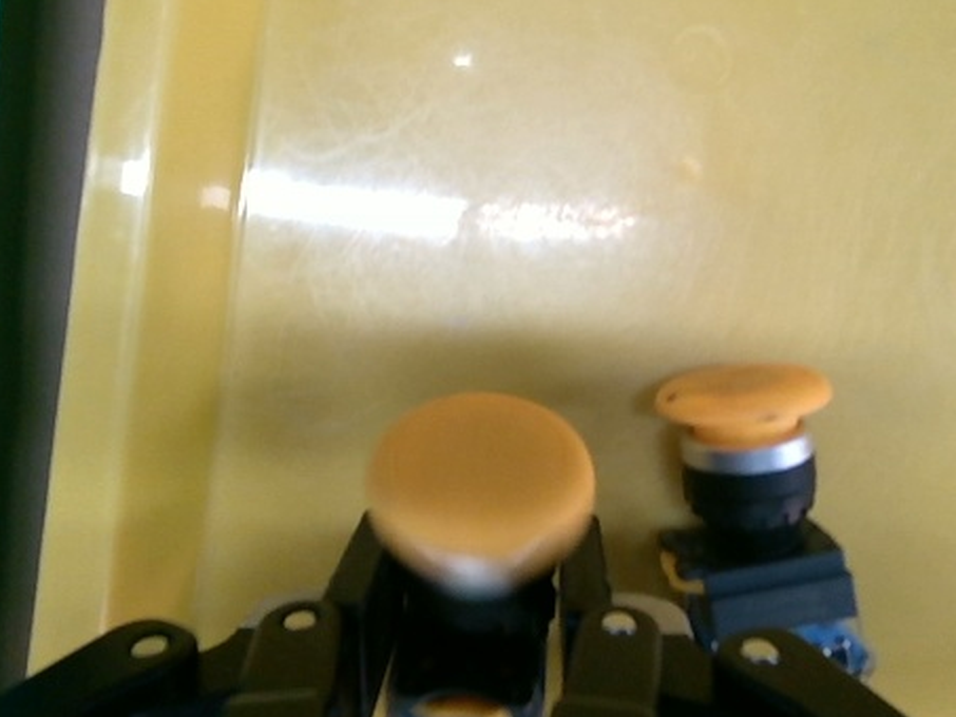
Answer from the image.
Give me the range from the camera to the held orange-capped button.
13.6 cm
Does the held orange-capped button measure less than 2 cm from side to side?
No
